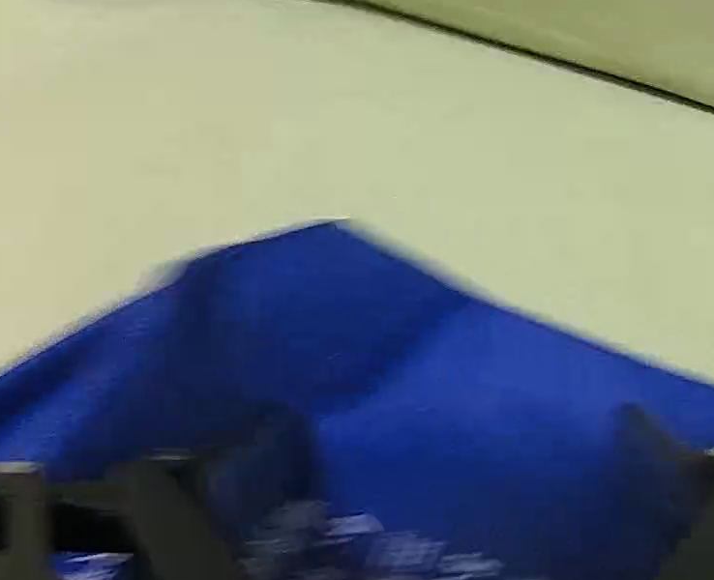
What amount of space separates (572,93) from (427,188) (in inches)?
3.61

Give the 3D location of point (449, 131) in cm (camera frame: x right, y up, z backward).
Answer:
(3.5, 6.2, -27.6)

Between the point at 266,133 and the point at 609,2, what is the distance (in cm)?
14.5

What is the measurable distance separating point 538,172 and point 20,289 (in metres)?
0.190

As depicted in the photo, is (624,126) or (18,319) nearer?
(18,319)

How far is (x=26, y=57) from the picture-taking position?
0.371m

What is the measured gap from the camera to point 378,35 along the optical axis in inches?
13.36

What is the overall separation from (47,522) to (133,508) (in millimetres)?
11

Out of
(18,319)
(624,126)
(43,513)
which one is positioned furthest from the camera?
(624,126)

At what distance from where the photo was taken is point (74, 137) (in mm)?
299

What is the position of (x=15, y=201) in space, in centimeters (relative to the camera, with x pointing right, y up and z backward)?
(-14.1, 3.4, -27.1)

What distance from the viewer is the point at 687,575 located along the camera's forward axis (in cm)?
6.4

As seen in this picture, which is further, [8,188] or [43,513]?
[8,188]

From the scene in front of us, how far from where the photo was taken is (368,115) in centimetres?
28.8

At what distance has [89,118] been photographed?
31.0 centimetres

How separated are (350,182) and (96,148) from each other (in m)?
0.117

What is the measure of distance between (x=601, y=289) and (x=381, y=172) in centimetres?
9.2

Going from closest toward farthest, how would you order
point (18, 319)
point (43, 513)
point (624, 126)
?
point (43, 513)
point (18, 319)
point (624, 126)

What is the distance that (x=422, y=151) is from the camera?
0.268 m

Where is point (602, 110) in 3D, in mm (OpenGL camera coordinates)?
(101, 75, -283)

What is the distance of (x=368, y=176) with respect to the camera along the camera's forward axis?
0.851 feet

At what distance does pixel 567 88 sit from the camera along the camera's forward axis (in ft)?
0.970
